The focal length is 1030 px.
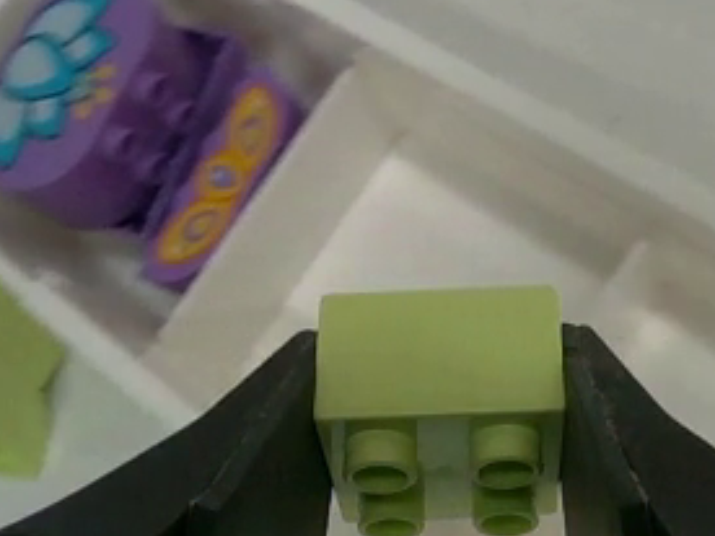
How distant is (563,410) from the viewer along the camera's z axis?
123mm

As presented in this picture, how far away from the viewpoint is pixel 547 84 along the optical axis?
0.275m

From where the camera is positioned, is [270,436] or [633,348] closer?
[270,436]

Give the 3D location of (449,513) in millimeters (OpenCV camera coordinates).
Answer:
(13, 34, 141)

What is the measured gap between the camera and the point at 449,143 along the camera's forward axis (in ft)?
0.844

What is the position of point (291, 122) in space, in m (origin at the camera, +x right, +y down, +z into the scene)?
(-0.016, -0.037, 0.263)

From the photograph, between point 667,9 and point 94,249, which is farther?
point 94,249

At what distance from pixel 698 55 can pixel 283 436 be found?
0.194 meters

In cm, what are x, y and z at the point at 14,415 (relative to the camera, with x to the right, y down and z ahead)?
(-9.2, 4.0, 29.3)

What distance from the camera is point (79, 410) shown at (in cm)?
30.5

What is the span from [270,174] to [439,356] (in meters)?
0.129

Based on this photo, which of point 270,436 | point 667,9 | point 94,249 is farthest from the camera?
point 94,249

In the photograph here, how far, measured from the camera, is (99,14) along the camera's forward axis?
268 millimetres

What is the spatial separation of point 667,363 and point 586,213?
1.62 inches

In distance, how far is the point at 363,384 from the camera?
0.423ft

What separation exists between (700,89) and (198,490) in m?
0.206

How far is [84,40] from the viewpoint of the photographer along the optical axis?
0.267m

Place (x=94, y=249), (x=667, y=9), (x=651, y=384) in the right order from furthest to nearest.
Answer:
(x=94, y=249) → (x=667, y=9) → (x=651, y=384)

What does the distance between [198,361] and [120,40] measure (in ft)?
0.272

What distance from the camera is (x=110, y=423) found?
0.299 meters

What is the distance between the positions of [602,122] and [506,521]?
0.151 metres

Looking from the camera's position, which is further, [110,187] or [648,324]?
[110,187]

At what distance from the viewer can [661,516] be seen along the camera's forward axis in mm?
79
